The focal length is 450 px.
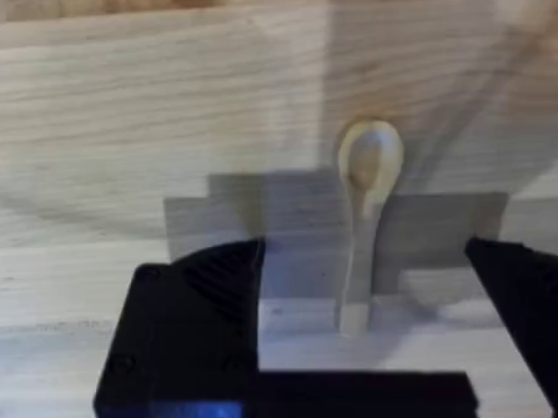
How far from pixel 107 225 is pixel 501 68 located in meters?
0.17

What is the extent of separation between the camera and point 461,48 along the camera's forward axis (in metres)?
0.17

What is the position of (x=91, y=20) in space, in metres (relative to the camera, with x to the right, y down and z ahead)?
(-0.066, -0.066, 0.158)

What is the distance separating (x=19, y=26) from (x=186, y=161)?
7.5cm

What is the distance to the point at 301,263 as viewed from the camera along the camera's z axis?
0.21 meters

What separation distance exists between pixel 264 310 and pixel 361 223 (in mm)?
66

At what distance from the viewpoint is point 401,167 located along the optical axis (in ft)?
0.63

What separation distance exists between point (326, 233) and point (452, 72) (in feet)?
0.27

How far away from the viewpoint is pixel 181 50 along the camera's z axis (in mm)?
165

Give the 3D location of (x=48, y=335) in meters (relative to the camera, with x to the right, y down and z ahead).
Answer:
(-0.116, 0.063, 0.224)

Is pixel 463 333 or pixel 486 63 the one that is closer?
pixel 486 63

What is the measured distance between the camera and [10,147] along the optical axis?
17.7 centimetres

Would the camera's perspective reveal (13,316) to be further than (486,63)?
Yes

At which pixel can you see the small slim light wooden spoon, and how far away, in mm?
[362,218], 201 mm

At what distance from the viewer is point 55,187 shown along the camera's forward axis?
7.33 inches

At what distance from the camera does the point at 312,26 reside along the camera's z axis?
164 mm

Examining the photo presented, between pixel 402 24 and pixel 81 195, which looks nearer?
pixel 402 24

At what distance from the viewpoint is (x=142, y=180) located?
187 millimetres
